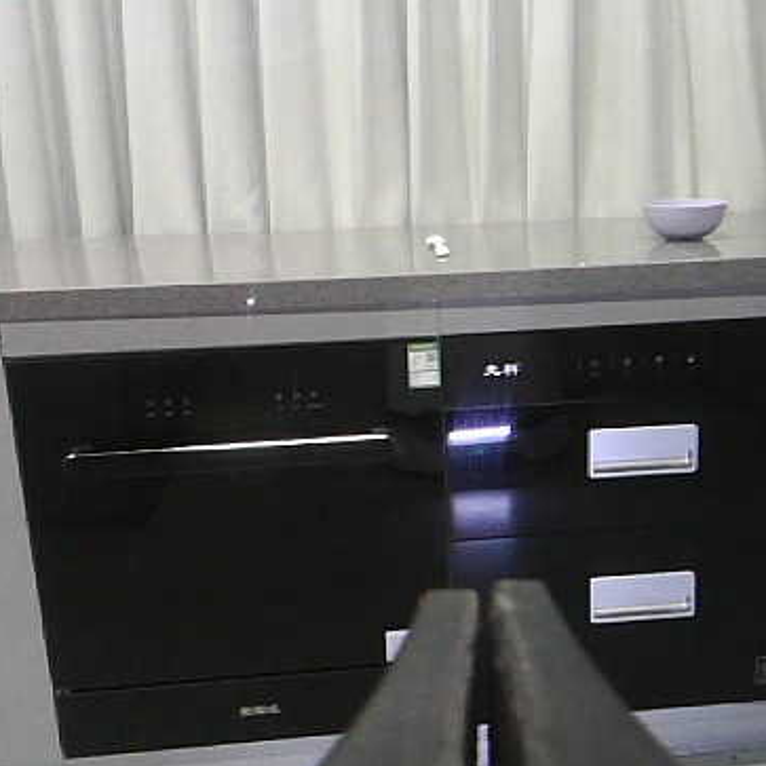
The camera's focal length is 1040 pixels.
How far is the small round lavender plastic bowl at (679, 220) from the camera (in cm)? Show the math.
Actual span ~ 11.3 cm
Edges: (648, 220), (722, 220)
Span in the image = 722 - 648 = 74 px
Distance = focal length * actual span / span in the image = 1040 * 11.3 / 74 = 158.8 cm
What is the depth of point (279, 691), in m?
1.566
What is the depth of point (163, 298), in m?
1.397
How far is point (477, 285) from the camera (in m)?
1.432
